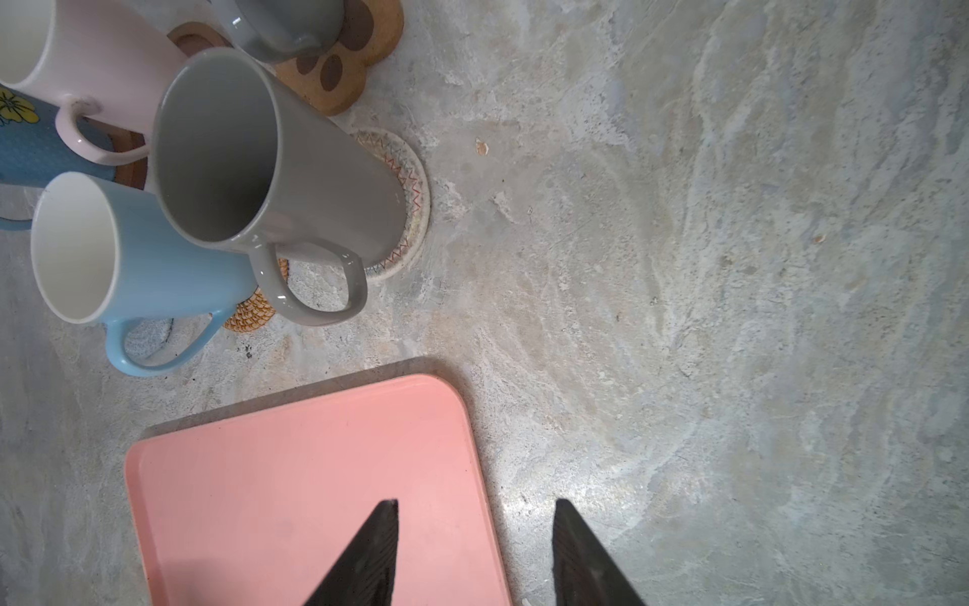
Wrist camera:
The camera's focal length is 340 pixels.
Laterally, the paw-shaped coaster seen at (328,79) lies away from the gripper tips by 0.10 m left.
For the TCP to aim directly at the tall dark grey mug seen at (237,158), the required in-plane correction is 0.13 m left and 0.08 m up.
In the comparison of the light blue mug seen at (119,272) and the pale woven round seen at (254,312), the gripper's nearest is the light blue mug.
The forward offset of the paw-shaped coaster seen at (328,79) from the gripper's fingertips along the tool axis is 0.26 m.
Projected onto the approach axis, the distance from the fingertips to the tall dark grey mug seen at (237,158) comes to 0.15 m.
